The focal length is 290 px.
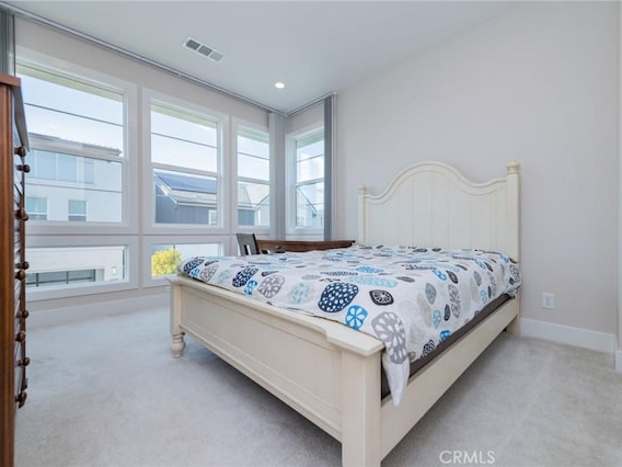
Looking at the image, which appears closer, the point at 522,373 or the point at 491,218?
the point at 522,373

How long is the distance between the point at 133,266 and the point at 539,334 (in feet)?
12.7

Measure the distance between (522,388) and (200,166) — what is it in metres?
3.88

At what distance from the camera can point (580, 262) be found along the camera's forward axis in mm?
2082

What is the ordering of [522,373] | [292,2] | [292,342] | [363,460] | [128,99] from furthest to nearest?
[128,99], [292,2], [522,373], [292,342], [363,460]

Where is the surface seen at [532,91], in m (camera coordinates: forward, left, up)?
(2.27, -1.78, 1.14)

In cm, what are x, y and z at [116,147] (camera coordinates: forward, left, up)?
(313, 212, 94)

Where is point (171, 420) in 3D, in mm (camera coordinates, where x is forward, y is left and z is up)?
(1290, 628, -841)

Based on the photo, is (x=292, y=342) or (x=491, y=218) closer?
(x=292, y=342)

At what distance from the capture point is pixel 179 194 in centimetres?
364

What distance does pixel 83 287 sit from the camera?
2844 mm

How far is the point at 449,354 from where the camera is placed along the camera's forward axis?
1252 millimetres

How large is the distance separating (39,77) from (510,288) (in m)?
4.49

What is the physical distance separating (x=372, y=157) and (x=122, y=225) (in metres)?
2.94

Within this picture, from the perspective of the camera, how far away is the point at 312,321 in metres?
1.03

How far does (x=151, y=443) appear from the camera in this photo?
3.78 ft

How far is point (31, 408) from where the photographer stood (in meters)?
1.38

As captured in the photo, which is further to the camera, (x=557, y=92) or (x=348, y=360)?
(x=557, y=92)

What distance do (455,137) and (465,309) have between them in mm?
1995

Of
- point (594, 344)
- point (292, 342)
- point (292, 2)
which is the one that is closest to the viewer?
point (292, 342)

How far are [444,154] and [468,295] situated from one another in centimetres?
186

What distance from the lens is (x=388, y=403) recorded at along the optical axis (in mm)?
916

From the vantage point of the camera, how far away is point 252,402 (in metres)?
1.43
